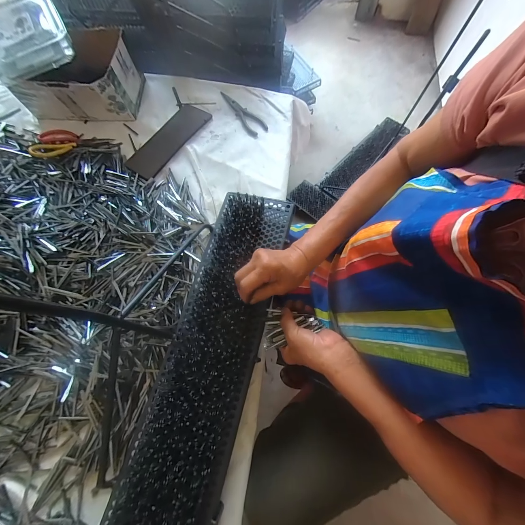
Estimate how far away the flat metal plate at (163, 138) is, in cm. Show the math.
Edge pixels: (135, 173), (199, 108)
Actual size across the view ≈ 24.1 cm
Apparent size = sqrt((199 - 135)^2 + (173 - 108)^2) = 91 px
Focal length ≈ 240 px
Distance = focal length * actual size / apparent size = 240 * 24.1 / 91 = 63.6 cm
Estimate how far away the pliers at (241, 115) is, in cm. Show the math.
Edge pixels: (220, 93), (268, 129)
Actual size across the view ≈ 16.7 cm
Apparent size = sqrt((268 - 220)^2 + (129 - 93)^2) = 60 px
Distance = focal length * actual size / apparent size = 240 * 16.7 / 60 = 66.8 cm
